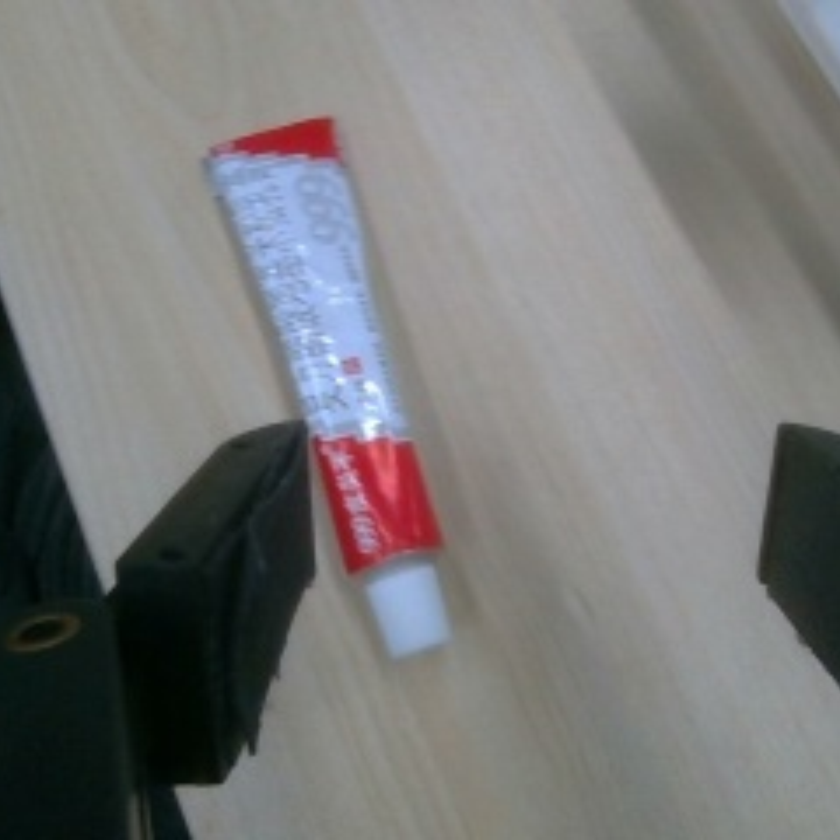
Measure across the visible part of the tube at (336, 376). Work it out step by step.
Real size ≈ 12.7 cm
Endpoints: (264, 129), (418, 653)
Size in the image = sqrt((418 - 264)^2 + (653 - 129)^2) = 546 px
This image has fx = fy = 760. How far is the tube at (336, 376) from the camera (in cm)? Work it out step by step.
Depth = focal length * real size / size in the image = 760 * 12.7 / 546 = 17.7 cm
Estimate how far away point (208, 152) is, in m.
0.19
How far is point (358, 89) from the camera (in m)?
0.20
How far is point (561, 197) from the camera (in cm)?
19.1
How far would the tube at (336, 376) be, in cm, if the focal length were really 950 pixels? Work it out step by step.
Depth = focal length * real size / size in the image = 950 * 12.7 / 546 = 22.1 cm
